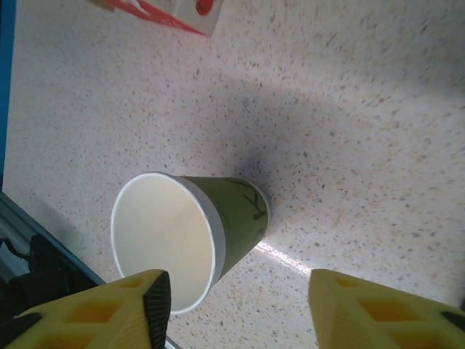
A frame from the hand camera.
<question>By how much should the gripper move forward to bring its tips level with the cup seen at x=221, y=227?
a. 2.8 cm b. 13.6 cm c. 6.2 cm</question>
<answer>c. 6.2 cm</answer>
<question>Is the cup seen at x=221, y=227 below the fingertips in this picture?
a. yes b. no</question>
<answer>b. no</answer>
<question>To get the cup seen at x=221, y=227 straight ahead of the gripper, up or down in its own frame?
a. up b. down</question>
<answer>b. down</answer>
